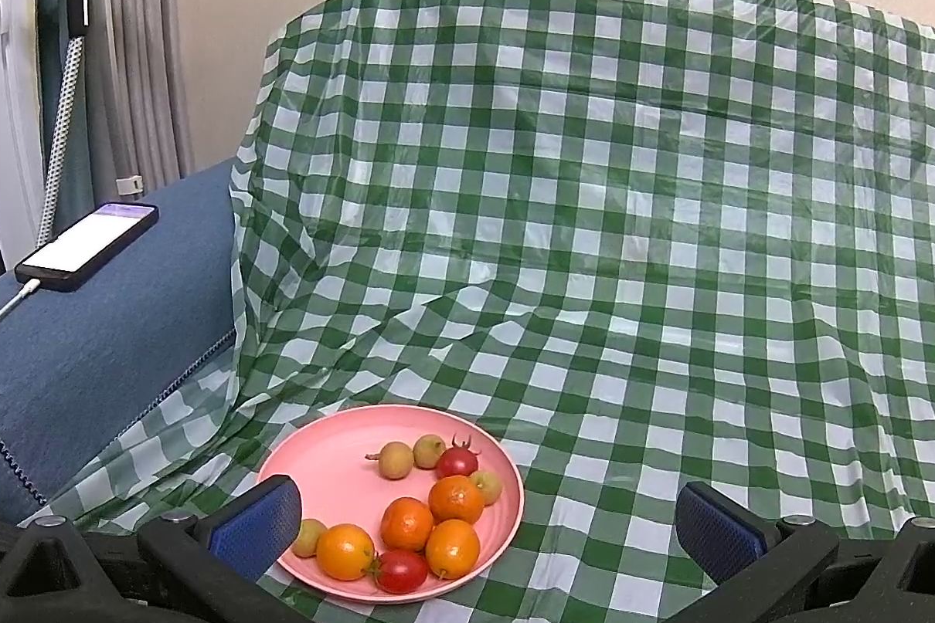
1. In standard image coordinates, is the x value of the cloth at (x=650, y=177) greater than half the image width?
[A] yes
[B] no
A
2. If the oranges and the phone were both pushed leftward across the camera's view, which of the phone or the oranges would be in the lead?
[A] the oranges
[B] the phone
B
3. If the robot kept only the right half of the image, would the phone still be visible?
[A] no
[B] yes
A
